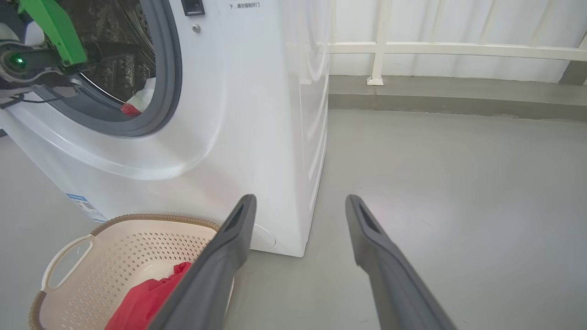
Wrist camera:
spatial distance the white railing near (459, 48) to the low kerb near (459, 103) ... 21.7cm
estimated depth of the point at (217, 61) ... 24.4cm
point-to-point distance the point at (480, 133)–the point at (344, 190) ... 60.0cm
